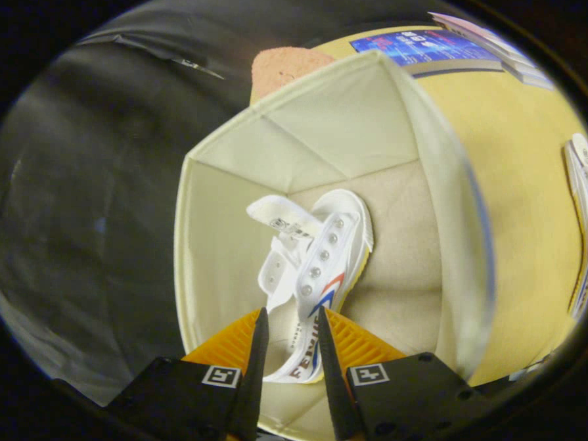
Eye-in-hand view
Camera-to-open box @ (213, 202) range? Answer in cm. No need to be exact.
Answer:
19
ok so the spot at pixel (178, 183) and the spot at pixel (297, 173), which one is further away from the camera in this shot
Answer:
spot at pixel (178, 183)
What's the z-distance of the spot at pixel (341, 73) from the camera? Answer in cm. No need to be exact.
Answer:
9
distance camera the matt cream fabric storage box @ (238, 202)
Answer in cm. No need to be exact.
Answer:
22
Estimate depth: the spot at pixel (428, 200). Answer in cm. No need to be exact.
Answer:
20
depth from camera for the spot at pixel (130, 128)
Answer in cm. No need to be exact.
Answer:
33
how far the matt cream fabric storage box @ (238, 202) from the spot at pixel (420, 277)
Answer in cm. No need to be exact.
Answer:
21
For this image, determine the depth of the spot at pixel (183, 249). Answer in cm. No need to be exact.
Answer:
16
